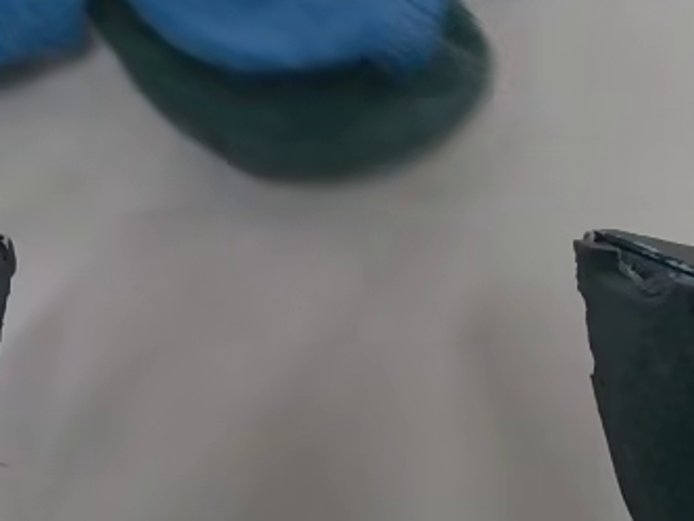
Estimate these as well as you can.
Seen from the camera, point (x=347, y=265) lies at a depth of fifteen centimetres.
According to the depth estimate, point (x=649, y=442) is nine centimetres from the camera.
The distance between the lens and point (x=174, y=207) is fifteen centimetres.
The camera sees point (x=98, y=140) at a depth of sixteen centimetres.
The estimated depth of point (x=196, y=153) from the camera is sixteen centimetres.
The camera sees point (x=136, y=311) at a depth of fourteen centimetres.
